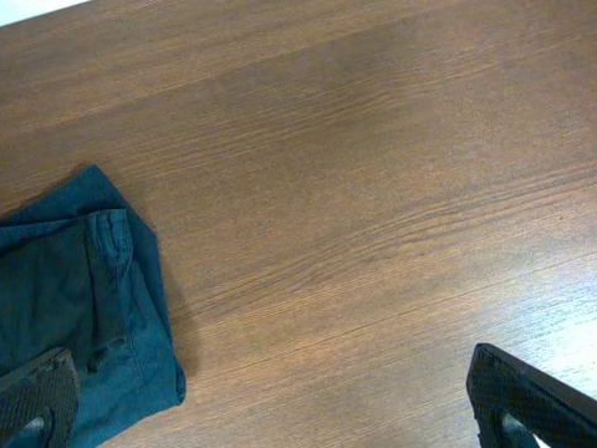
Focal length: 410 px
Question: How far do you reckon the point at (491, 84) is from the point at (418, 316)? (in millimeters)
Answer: roughly 296 mm

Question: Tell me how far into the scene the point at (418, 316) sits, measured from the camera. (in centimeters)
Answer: roughly 45.6 cm

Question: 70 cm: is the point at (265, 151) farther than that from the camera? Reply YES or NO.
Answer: NO

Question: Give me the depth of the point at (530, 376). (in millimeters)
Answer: roughly 77 mm

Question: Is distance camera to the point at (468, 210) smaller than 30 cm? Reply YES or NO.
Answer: NO

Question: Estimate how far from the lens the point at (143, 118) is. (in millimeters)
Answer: roughly 471 mm

